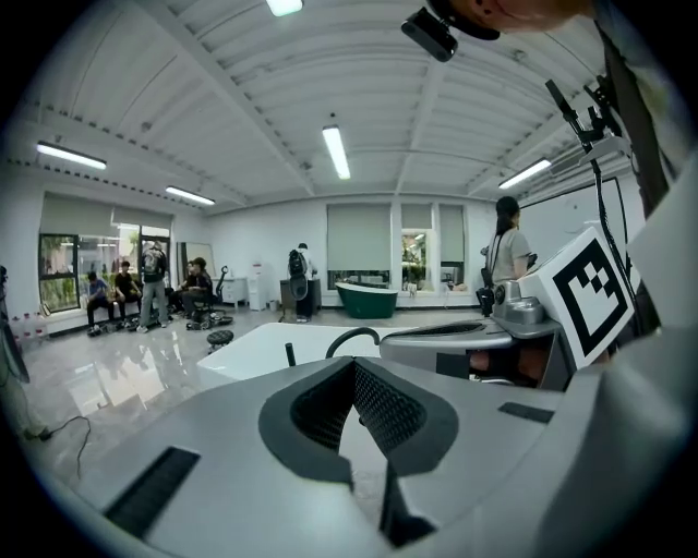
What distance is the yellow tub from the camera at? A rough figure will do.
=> Can't see any yellow tub.
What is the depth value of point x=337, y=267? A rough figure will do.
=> 398cm.
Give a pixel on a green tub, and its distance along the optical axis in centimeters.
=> x=368, y=298, 312cm
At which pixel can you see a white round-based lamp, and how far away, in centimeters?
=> No white round-based lamp in this image.
